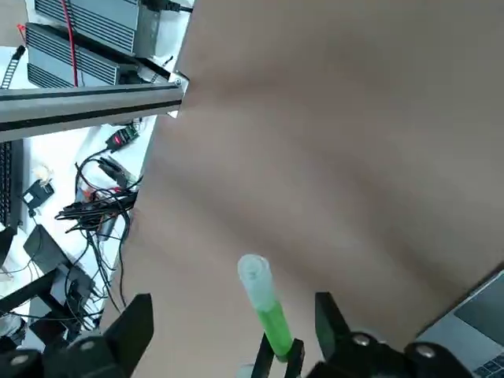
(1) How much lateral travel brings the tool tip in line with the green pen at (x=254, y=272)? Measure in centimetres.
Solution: 0.9 centimetres to the right
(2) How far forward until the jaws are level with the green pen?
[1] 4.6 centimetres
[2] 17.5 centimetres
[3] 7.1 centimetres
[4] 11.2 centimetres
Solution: 1
